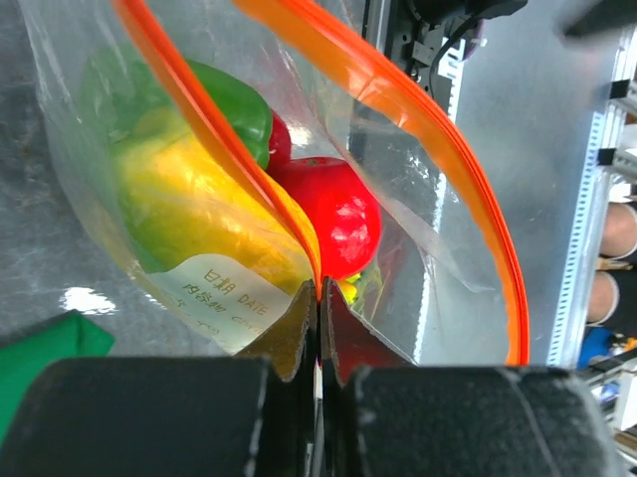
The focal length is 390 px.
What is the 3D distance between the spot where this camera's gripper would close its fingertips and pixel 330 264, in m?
0.05

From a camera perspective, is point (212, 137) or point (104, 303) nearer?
point (212, 137)

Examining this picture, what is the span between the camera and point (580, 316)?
0.73 m

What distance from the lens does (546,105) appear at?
22.10 inches

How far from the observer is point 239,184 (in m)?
0.14

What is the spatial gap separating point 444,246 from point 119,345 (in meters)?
0.36

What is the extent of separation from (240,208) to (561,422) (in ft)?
0.39

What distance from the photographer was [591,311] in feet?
2.57

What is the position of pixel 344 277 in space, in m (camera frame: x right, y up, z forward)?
(0.011, -0.021, 0.214)

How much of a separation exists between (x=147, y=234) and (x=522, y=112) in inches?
21.43

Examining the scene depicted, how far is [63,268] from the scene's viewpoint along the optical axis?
268 mm

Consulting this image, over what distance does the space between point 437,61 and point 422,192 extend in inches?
5.59

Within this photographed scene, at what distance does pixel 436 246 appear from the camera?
1.553ft

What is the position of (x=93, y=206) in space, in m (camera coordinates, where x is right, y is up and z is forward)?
(-0.162, 0.024, 0.271)

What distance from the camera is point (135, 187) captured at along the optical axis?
0.426 ft

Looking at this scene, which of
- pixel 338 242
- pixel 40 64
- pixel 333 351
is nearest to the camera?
pixel 333 351

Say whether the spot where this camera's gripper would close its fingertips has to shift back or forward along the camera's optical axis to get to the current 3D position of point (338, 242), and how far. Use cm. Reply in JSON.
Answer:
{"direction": "forward", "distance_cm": 5.4}

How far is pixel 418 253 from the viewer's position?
0.46 m

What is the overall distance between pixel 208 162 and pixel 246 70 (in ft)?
0.71

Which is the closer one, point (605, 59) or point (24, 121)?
point (24, 121)

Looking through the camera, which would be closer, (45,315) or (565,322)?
(45,315)

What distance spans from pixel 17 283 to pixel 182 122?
20.9 centimetres

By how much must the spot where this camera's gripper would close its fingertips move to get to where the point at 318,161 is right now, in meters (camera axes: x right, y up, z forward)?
(-0.001, 0.064, 0.075)

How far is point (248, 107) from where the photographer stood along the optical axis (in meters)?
0.19

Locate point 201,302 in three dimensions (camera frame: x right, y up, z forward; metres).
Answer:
(-0.046, -0.024, 0.147)

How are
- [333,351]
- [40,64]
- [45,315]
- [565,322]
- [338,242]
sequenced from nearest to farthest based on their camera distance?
[333,351], [338,242], [40,64], [45,315], [565,322]

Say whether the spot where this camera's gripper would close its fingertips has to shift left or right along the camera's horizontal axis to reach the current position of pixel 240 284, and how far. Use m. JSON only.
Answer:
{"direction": "left", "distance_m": 0.029}
